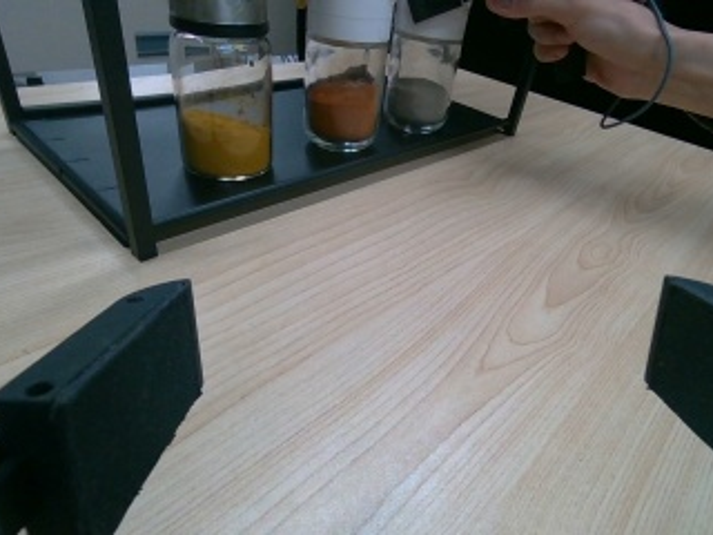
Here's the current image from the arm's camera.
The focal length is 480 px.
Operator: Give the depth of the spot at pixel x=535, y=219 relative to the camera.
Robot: Roughly 36.3 cm.
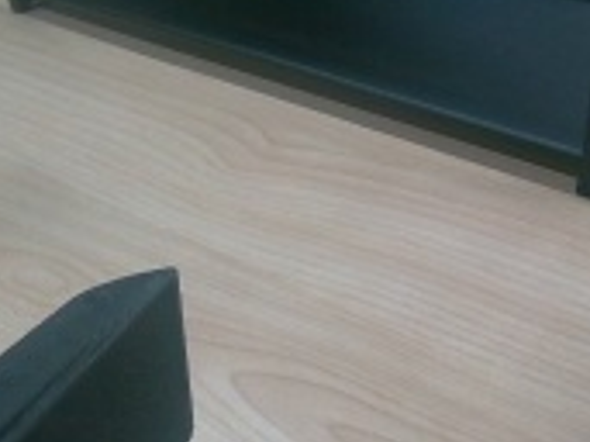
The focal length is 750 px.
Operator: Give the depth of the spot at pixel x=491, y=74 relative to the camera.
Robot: Roughly 38.6 cm.
